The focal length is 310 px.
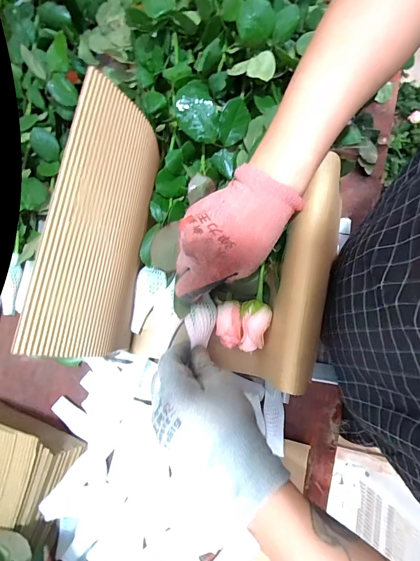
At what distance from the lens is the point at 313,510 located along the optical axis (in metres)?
0.22

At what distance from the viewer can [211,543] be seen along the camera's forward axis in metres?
0.37

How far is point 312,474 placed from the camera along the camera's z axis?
391mm

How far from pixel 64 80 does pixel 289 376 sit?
0.47 metres

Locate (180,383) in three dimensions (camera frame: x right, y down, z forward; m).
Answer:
(-0.024, 0.082, 0.253)

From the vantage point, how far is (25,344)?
0.659ft

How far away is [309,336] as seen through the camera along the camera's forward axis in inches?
10.55

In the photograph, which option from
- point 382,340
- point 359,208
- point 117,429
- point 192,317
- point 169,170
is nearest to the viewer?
point 382,340

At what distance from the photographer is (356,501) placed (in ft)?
3.50

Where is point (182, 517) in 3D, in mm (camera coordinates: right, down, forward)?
(-33, 283, 377)

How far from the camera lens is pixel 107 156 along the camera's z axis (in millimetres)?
272

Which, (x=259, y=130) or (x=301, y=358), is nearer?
(x=301, y=358)

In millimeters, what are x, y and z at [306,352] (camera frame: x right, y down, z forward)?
(80, 59, 264)

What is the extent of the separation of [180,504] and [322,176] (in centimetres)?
39.9

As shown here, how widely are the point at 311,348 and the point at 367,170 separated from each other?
33.3cm

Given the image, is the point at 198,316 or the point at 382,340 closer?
the point at 382,340

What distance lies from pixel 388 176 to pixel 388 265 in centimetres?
137.1

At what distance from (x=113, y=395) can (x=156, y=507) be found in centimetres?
13.9

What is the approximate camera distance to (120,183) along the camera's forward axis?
0.29 m

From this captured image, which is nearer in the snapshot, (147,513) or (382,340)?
(382,340)

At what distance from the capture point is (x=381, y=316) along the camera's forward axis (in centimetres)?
22.3

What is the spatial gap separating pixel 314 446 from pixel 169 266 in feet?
0.97

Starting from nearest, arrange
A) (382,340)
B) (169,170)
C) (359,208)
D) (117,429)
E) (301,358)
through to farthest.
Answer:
1. (382,340)
2. (301,358)
3. (169,170)
4. (117,429)
5. (359,208)
